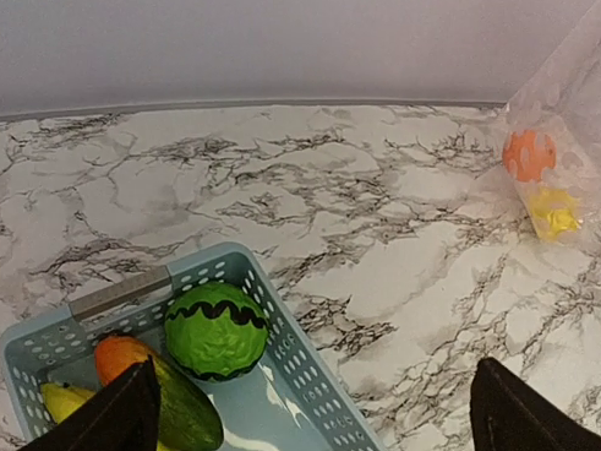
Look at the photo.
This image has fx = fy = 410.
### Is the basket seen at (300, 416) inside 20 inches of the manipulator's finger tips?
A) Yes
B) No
A

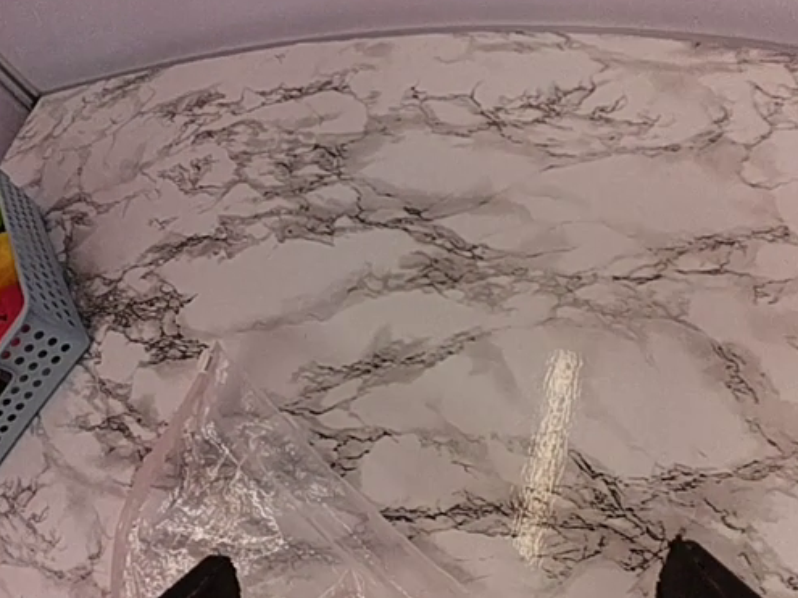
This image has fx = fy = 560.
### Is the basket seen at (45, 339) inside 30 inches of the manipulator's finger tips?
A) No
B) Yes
B

